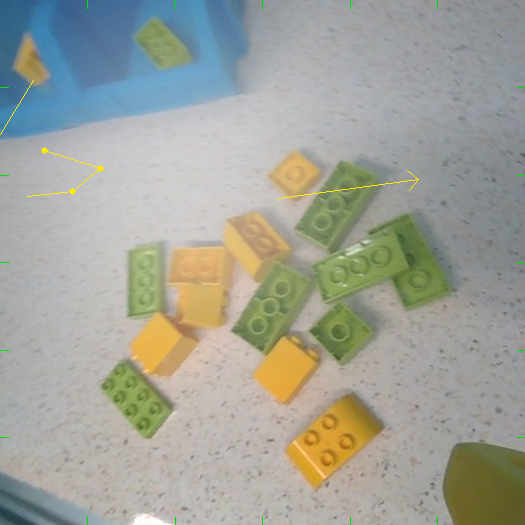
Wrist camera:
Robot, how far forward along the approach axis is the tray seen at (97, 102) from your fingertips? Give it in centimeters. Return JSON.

{"answer_cm": 40.1}

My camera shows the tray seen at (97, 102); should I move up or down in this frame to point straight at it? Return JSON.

{"answer": "up"}

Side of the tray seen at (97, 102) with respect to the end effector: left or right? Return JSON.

{"answer": "left"}

